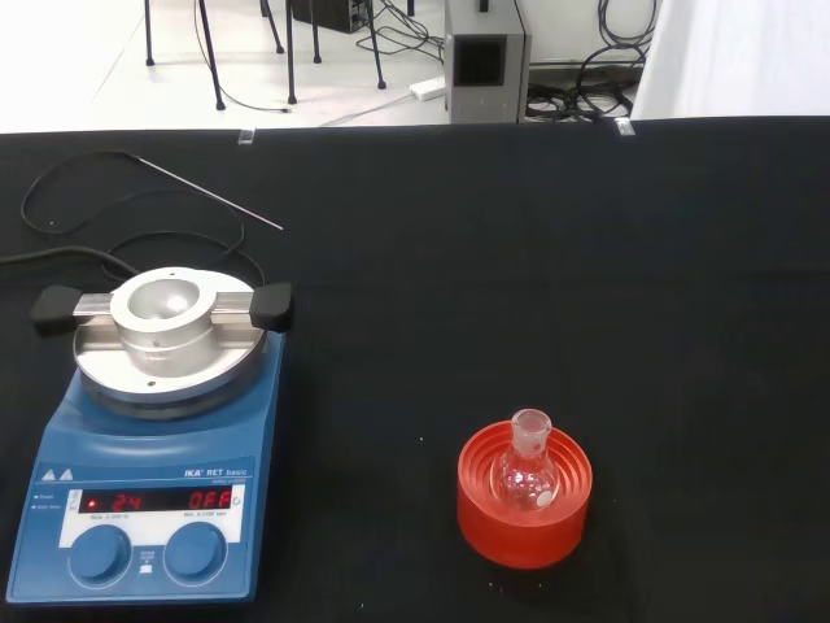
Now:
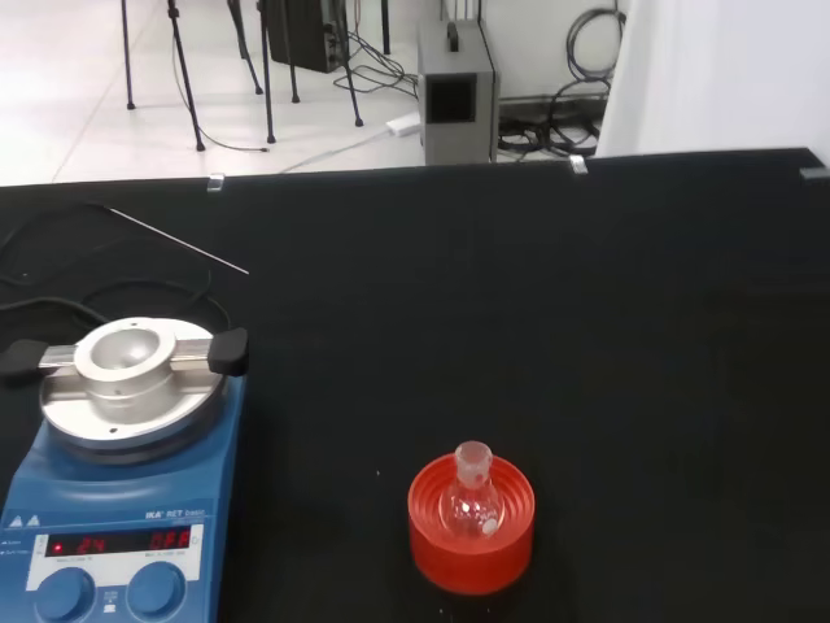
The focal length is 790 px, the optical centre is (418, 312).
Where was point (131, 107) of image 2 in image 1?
[150, 63]
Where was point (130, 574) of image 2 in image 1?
[168, 534]
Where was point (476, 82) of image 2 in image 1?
[506, 44]
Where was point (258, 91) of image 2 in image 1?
[280, 50]
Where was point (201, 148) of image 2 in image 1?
[221, 107]
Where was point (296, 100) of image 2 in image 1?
[318, 60]
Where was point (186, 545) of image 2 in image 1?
[226, 506]
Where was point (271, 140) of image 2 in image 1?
[292, 101]
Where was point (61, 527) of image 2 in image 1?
[96, 483]
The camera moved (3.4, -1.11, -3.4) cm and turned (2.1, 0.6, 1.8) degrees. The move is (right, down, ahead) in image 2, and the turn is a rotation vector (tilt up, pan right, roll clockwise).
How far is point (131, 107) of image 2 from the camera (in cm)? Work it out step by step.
Same point in image 1: (150, 63)
Lens distortion: small
Without the rotation = (150, 63) rotated by (-2.1, -0.6, -1.8) degrees = (136, 102)
Parallax in x = 136 - 131 = 5 px, too small to triangulate
Estimated depth ≈ 293.6 cm
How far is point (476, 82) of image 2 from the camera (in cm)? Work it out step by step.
Same point in image 1: (506, 44)
Lens distortion: small
Without the rotation = (506, 44) rotated by (-2.1, -0.6, -1.8) degrees = (489, 74)
Parallax in x = 489 - 476 = 13 px
Pixels from centre = 489 - 418 = 71 px
Depth = (focal length × move right - pixels from centre × move ahead) / parallax = (790 × 3.4 - 71 × (-3.4)) / 13 = (2686 - (-241.4)) / 13 = 2927.4 / 13 = 225.2 cm
